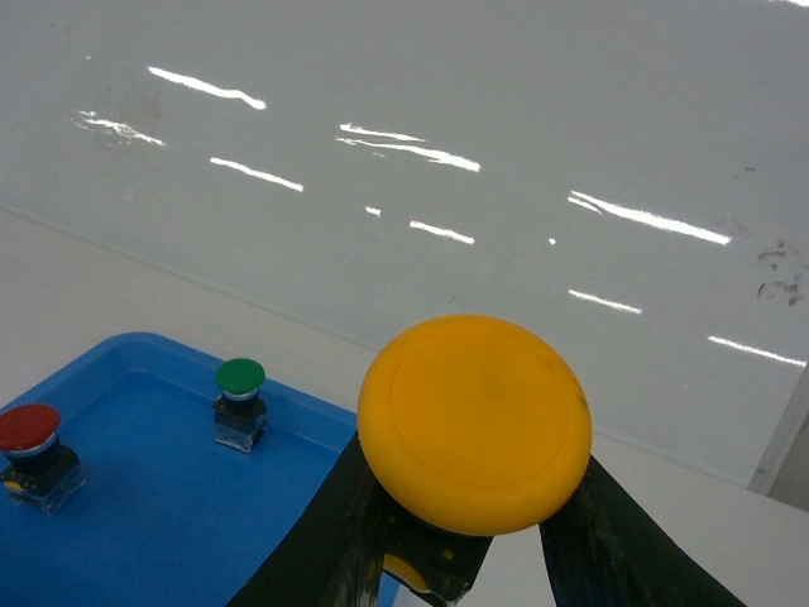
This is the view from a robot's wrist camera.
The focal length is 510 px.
In comparison with the green button near (240, 376), is the yellow button near (473, 414) positioned left or right in the photo?
Right

In the wrist camera image, does the red button near (29, 424) need to be moved right or left to be at the green button near (240, 376)?
Right

With the gripper fingers opening to 0.71 inches, is the green button near (240, 376) too wide to fit between them?
Yes

Does the yellow button near (473, 414) measure narrower than 0.7 inches?
No

The yellow button near (473, 414) stays put; to reach it, must the red button near (29, 424) move farther from the camera or closer to it?
Closer

Okay, so there's the green button near (240, 376). Is the yellow button near (473, 414) closer to the camera than that, or farther?
Closer

